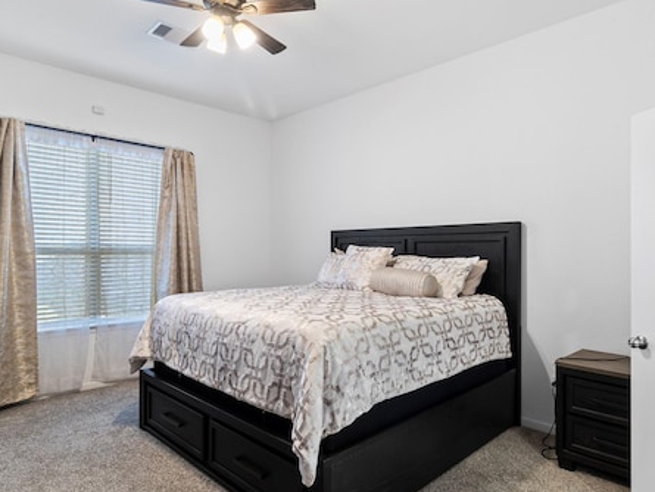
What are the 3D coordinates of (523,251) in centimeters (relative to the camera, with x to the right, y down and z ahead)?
(140, 4, 305)

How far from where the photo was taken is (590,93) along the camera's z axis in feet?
9.04

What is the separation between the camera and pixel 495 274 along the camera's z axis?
123 inches

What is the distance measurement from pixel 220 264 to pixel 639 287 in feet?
12.5

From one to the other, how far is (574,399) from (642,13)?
229 cm

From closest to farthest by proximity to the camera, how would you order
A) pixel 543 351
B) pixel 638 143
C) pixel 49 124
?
pixel 638 143
pixel 543 351
pixel 49 124

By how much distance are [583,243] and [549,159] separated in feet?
2.02

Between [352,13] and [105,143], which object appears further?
[105,143]

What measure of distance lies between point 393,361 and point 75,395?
2.99 m

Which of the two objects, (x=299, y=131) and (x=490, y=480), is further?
(x=299, y=131)

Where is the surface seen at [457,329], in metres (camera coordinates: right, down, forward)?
(0.73, 0.47, 2.39)

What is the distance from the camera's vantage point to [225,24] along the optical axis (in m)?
2.45

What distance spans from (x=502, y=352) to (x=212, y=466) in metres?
1.92

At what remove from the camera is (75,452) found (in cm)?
252

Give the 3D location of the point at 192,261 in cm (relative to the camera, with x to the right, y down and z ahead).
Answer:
(-137, 16, 428)

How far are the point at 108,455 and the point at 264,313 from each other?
1.36 m

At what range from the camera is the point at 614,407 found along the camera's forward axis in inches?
87.5

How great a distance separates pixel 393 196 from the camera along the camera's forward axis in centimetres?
389

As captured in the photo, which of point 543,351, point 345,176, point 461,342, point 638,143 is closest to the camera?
point 638,143

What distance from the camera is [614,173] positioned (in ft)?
8.68

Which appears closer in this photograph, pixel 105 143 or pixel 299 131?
pixel 105 143

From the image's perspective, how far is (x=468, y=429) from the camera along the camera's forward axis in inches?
97.8

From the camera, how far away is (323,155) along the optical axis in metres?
4.58
